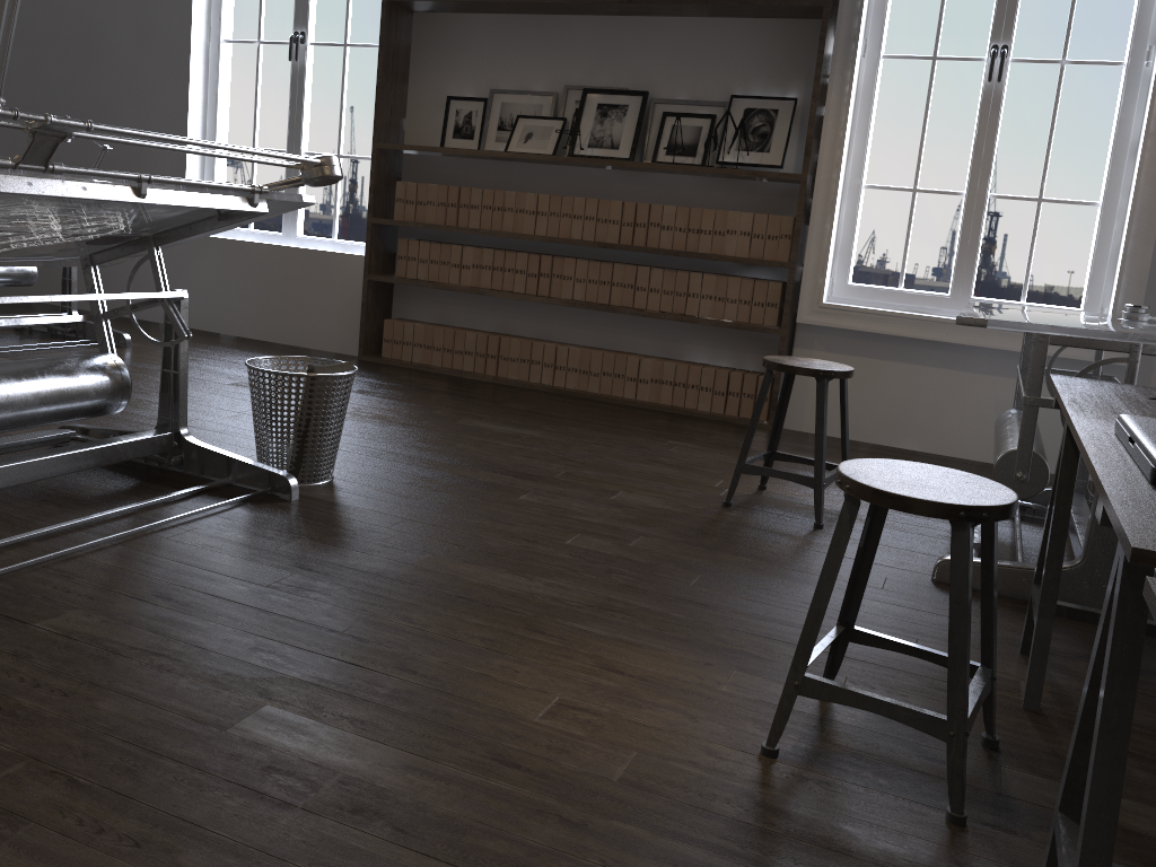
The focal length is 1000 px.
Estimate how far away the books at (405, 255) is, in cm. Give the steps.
Opposite edges: (407, 239), (404, 277)
Real size ~ 22.8 cm
Apparent size = sqrt((407 - 404)**2 + (277 - 239)**2) = 38 px
Distance = focal length * real size / apparent size = 1000 * 22.8 / 38 = 600.0 cm
